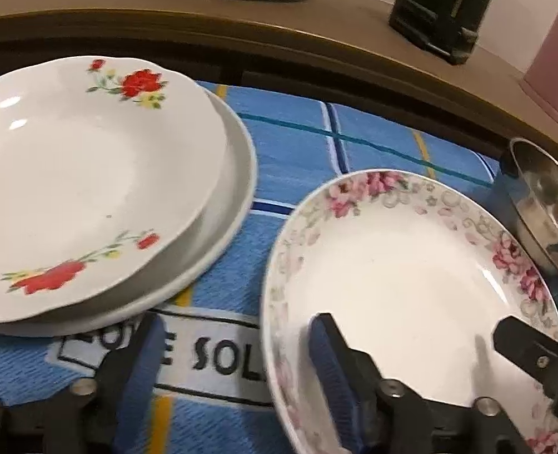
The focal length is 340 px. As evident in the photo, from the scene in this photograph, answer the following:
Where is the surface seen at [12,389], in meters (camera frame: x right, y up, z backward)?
(-0.095, -0.060, -0.085)

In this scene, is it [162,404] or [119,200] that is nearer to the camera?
[162,404]

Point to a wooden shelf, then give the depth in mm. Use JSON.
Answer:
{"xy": [285, 21], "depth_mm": 252}

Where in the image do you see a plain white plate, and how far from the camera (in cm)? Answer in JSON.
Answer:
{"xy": [232, 182], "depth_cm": 17.1}

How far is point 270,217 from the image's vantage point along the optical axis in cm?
16.7

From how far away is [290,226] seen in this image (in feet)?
0.420

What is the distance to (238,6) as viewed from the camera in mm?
261

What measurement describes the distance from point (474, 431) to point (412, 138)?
237 millimetres

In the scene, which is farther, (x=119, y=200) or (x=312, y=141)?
(x=312, y=141)

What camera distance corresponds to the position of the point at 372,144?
23.4cm

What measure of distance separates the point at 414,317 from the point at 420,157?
0.141m

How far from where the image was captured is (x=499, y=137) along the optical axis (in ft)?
1.015

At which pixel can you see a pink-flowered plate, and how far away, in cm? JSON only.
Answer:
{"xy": [410, 289], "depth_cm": 15.9}

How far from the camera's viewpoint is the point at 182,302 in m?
0.130

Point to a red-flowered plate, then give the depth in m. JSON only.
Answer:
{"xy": [48, 188], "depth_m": 0.143}

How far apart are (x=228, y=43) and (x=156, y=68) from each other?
0.092 m

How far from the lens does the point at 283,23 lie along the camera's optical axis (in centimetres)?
24.7

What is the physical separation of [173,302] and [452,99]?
0.299 m

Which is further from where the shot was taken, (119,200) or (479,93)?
(479,93)

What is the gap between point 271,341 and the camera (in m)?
0.100

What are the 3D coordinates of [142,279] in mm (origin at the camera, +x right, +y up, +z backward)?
(-51, -20, -120)
